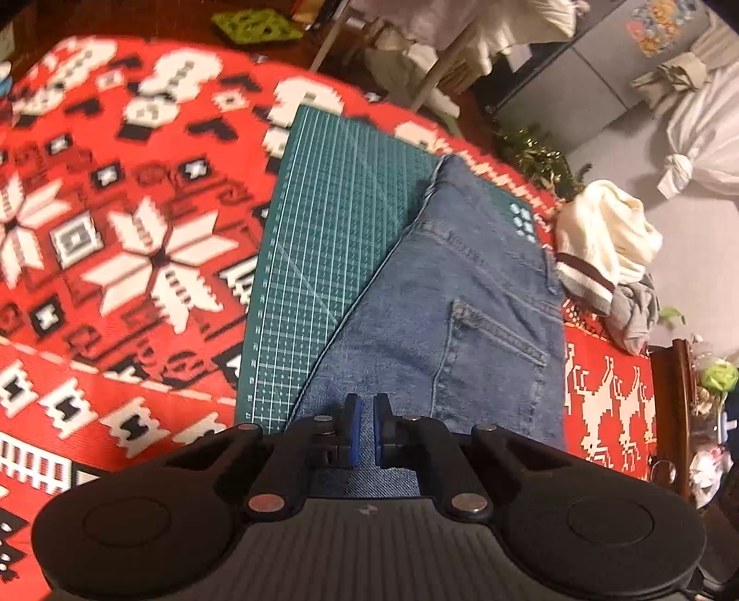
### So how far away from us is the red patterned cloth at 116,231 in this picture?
0.170 metres

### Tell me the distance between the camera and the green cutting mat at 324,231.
0.237 metres

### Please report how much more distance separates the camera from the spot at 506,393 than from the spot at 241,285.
0.046 metres

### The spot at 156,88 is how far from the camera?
0.206 metres

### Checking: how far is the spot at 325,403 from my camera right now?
0.186 metres

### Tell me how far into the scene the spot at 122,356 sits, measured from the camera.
0.156 metres

